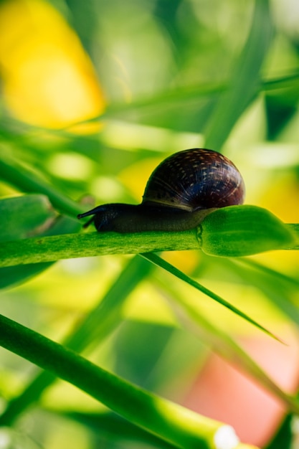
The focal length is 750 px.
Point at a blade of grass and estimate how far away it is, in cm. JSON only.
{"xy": [203, 290], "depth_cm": 15.2}
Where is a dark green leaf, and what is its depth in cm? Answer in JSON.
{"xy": [243, 232], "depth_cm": 14.5}
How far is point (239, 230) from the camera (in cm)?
14.6
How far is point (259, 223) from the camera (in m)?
0.140
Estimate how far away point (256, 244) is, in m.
0.141
